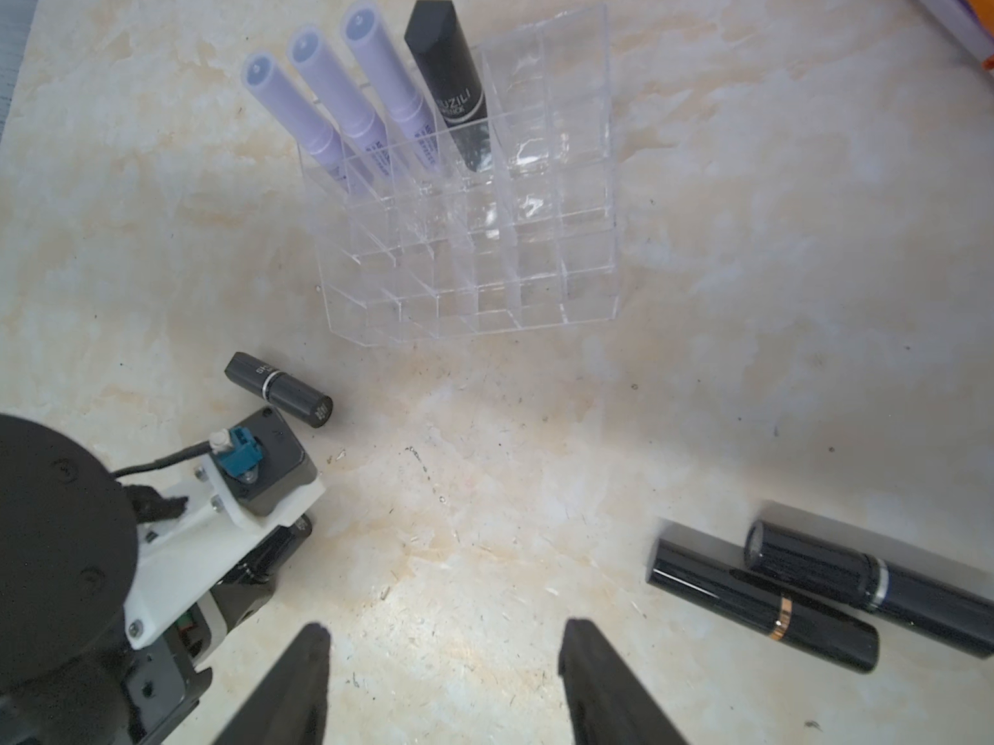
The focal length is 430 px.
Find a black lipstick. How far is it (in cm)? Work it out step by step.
Location: (452, 86)
Edge pixels: (430, 91), (477, 74)
Size in pixels = √((477 - 430)² + (91 - 74)²) = 50 px
True size ≈ 2.0 cm
Distance from the camera = focal length × true size / size in pixels = 430 × 2.0 / 50 = 17.2 cm
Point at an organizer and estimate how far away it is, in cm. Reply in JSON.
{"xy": [501, 251], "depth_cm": 23.8}
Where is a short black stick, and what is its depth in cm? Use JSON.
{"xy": [280, 391], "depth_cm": 25.9}
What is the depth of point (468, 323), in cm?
24.2
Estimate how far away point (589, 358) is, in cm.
21.8
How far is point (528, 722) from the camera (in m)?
0.211
